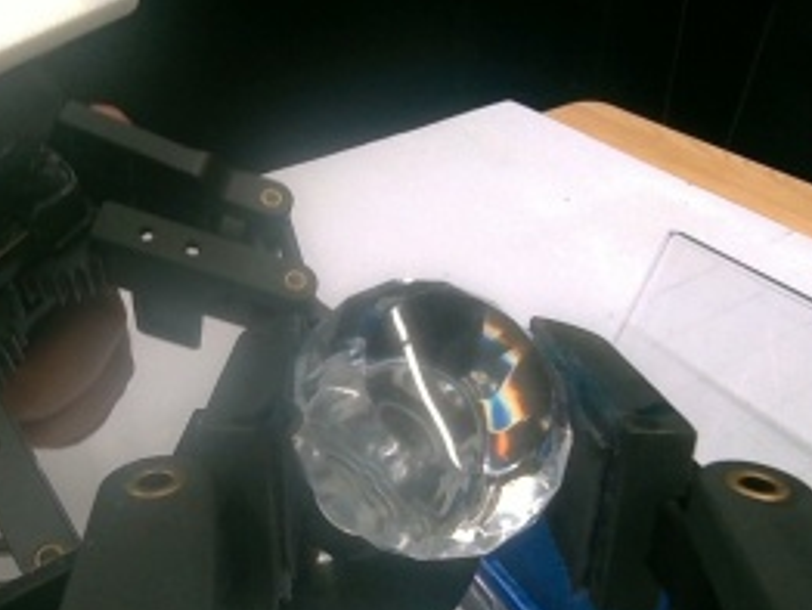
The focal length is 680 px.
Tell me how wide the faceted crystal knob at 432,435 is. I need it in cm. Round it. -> 3 centimeters.
